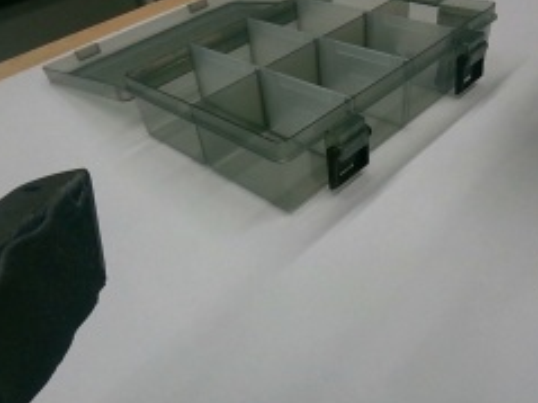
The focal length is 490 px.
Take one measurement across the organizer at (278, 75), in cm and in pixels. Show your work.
Actual size ≈ 22.1 cm
Opposite edges: (161, 139), (492, 2)
Apparent size = sqrt((492 - 161)^2 + (139 - 2)^2) = 358 px
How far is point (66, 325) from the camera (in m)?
0.081
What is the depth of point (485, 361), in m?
0.167
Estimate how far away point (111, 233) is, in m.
0.238
